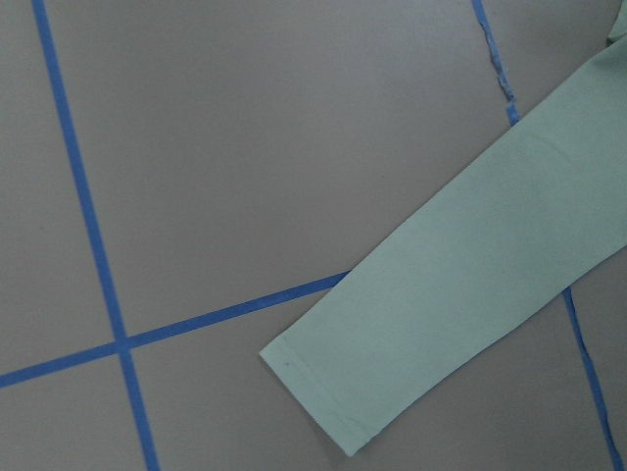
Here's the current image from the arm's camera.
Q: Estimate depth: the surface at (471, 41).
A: ~44.8 cm.
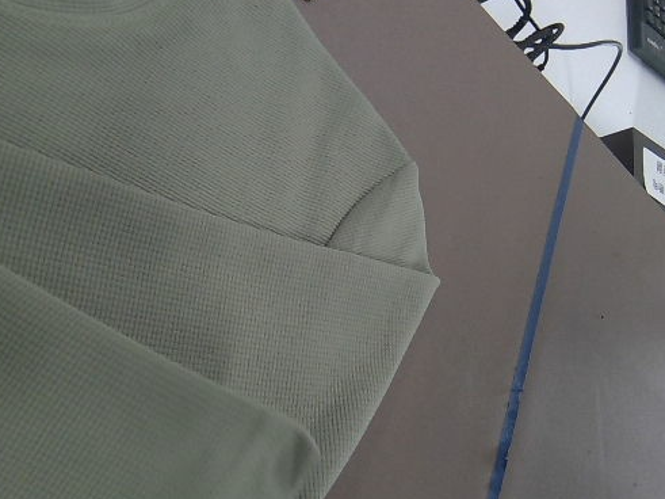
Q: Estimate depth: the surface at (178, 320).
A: ~25.9 cm.
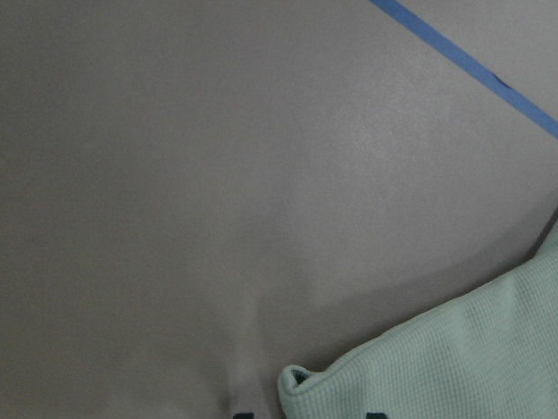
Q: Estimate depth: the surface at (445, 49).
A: ~22.0 cm.
